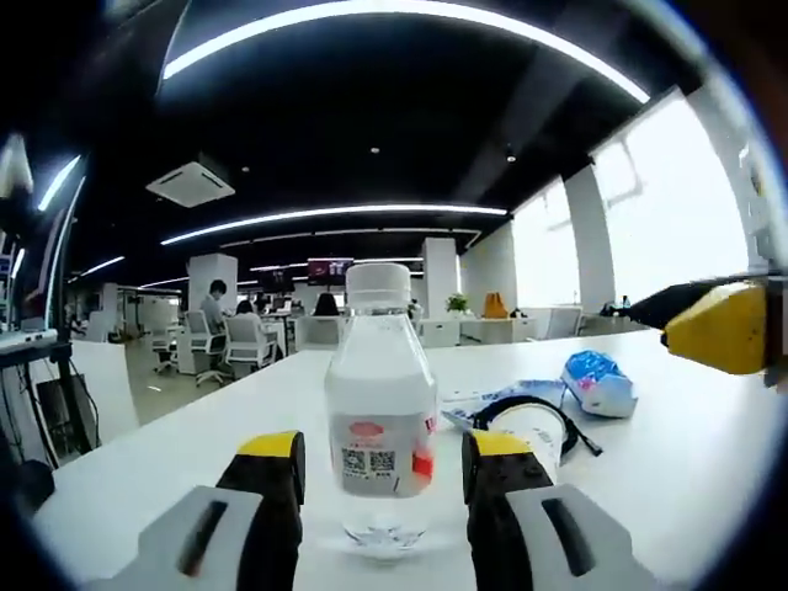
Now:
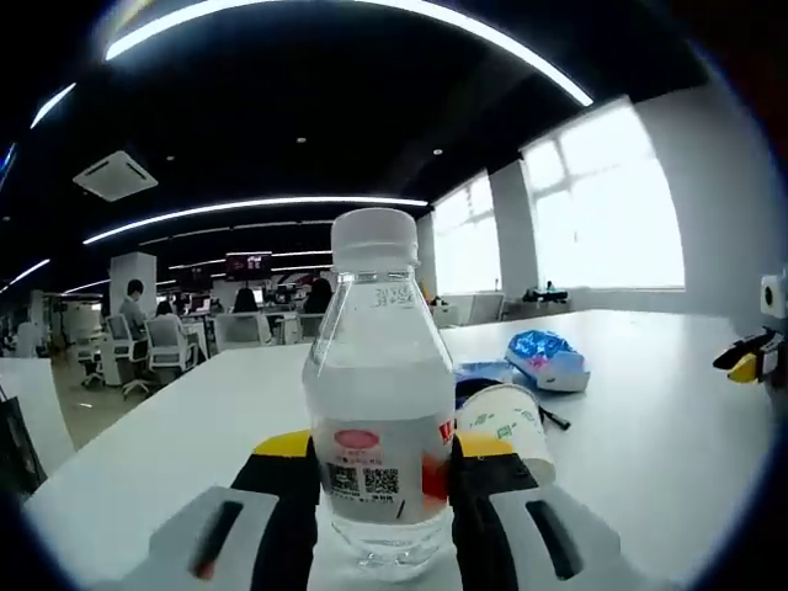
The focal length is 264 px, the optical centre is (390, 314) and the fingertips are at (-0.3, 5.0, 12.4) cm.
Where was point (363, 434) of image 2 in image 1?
[370, 425]
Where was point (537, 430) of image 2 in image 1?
[551, 452]
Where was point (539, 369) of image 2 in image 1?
[587, 392]
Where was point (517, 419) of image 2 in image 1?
[534, 438]
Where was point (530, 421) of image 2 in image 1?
[545, 442]
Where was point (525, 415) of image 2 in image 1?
[541, 436]
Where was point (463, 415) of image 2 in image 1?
[490, 428]
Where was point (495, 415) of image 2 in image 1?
[514, 432]
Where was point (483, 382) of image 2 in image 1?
[525, 399]
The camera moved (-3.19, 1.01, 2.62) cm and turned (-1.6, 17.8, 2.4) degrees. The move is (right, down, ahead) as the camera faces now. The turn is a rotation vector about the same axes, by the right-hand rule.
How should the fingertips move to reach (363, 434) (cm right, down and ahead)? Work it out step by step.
Match in image 1: (370, 425)
Lens distortion: small
Corrected for the turn = (370, 425) rotated by (1.6, -17.8, -2.4) degrees = (288, 427)
Disparity in x = 288 - 363 = -75 px
Pixels from centre = 288 - 390 = -102 px
Depth = (focal length × move right - pixels from centre × move ahead) / disparity = (264 × (-3.19) - (-102) × 2.62) / (-75) = (-842.16 - (-267.24)) / (-75) = -574.92 / (-75) = 7.7 cm
Right of the camera ≈ -0.9 cm
Down from the camera ≈ 3.8 cm
Offset = (right, down, depth) - fingertips = (-0.9, 3.8, 7.7) - (-0.3, 5.0, 12.4) = (-0.6, -1.2, -4.7) cm
Is that point where the fingertips would close? maybe
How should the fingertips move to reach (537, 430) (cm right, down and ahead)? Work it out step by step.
Match in image 1: (551, 452)
Lens distortion: too large to triangulate
Estimated depth ≈ 14.5 cm
Right of the camera ≈ 9.9 cm
Down from the camera ≈ 7.8 cm
Offset = (right, down, depth) - fingertips = (9.9, 7.8, 14.5) - (-0.3, 5.0, 12.4) = (10.2, 2.8, 2.1) cm
Is that point where the fingertips would close? no
